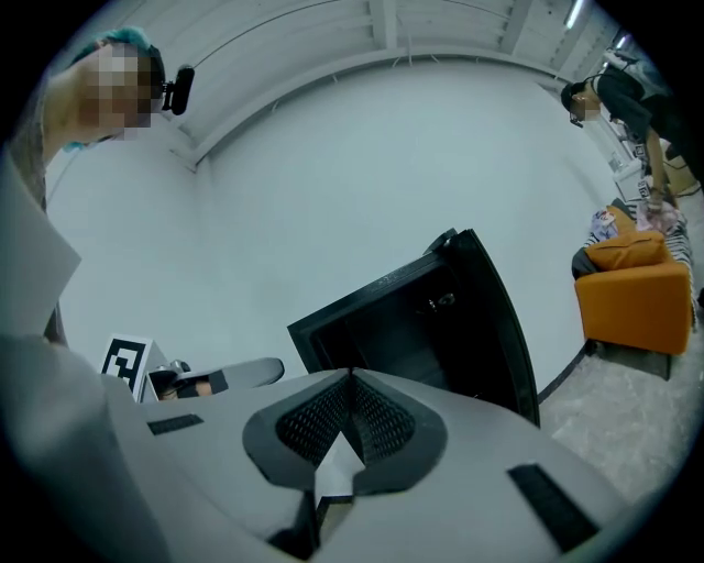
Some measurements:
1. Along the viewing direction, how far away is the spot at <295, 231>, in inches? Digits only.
30.7
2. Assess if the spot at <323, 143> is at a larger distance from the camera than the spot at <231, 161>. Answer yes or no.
no
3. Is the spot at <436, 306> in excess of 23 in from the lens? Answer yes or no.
no
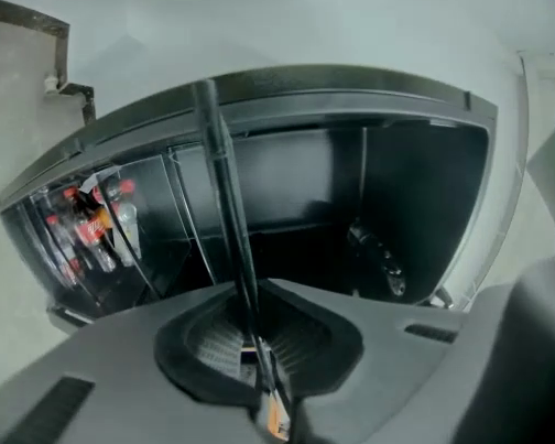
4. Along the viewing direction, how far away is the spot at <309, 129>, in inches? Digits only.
14.6
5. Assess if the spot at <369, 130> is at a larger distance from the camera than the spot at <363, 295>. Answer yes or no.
yes
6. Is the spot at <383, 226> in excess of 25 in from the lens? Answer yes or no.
no
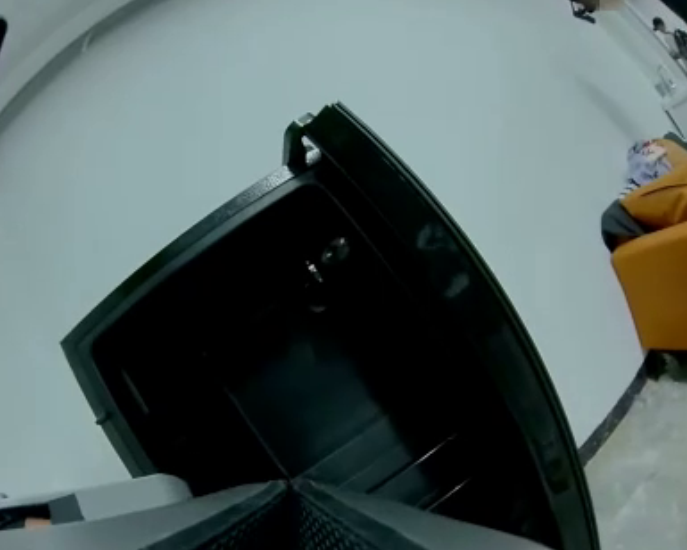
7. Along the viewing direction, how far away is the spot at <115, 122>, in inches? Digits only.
28.7
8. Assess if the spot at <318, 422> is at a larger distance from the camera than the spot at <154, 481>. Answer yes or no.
yes
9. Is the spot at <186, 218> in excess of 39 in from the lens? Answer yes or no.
no
